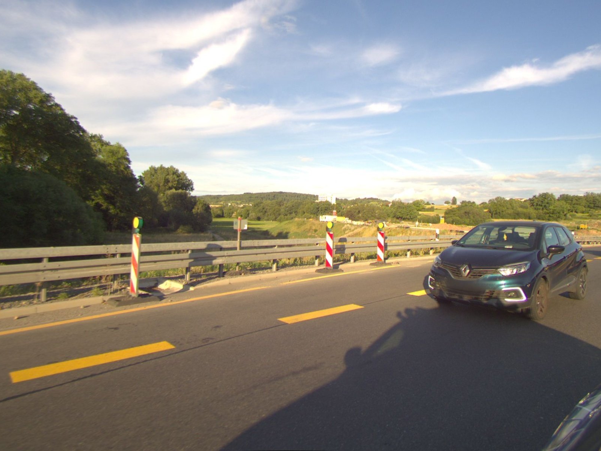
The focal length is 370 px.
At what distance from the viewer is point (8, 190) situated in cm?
4795

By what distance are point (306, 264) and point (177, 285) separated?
17.1ft

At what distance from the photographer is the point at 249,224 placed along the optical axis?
9783mm

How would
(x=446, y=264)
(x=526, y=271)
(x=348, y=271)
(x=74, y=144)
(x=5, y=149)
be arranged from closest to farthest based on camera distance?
1. (x=526, y=271)
2. (x=446, y=264)
3. (x=348, y=271)
4. (x=5, y=149)
5. (x=74, y=144)

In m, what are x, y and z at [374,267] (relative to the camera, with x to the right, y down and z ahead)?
(2.43, 1.33, 12.39)

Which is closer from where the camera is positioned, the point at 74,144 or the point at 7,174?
the point at 7,174

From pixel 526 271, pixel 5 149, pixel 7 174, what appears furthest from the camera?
pixel 5 149

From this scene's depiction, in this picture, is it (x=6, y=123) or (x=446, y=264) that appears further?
(x=6, y=123)

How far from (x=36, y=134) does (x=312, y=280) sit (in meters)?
77.5

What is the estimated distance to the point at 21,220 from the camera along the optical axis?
50959 millimetres

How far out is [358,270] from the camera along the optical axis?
11490 mm

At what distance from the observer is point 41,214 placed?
51139 millimetres

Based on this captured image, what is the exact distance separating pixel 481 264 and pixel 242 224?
5883 millimetres

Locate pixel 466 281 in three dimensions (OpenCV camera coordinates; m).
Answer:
(2.77, 0.90, 6.32)

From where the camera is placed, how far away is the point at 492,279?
6009 mm

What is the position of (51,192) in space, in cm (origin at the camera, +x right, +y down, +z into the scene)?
(-3558, -446, 5226)

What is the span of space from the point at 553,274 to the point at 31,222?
62814 millimetres

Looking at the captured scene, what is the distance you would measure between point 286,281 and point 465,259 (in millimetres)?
4224

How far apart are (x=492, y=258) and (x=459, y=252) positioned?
61cm

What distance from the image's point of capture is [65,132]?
239ft

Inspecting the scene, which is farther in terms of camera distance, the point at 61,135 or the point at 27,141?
the point at 61,135

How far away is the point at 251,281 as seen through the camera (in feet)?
29.9

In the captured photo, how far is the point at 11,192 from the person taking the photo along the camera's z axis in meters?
48.4
